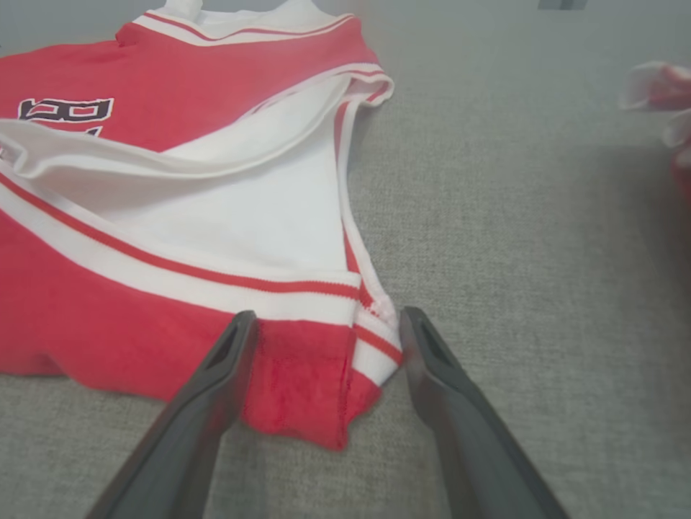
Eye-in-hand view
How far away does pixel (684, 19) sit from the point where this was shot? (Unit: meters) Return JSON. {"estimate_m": 0.245}
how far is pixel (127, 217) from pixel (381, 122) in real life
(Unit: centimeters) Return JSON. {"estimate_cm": 11.6}
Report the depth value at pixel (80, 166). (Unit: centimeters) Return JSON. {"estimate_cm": 11.3}
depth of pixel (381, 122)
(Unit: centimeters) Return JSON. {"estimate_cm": 17.1}
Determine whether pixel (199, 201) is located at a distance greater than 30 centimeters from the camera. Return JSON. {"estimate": false}
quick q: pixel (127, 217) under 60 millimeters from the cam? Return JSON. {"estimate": false}
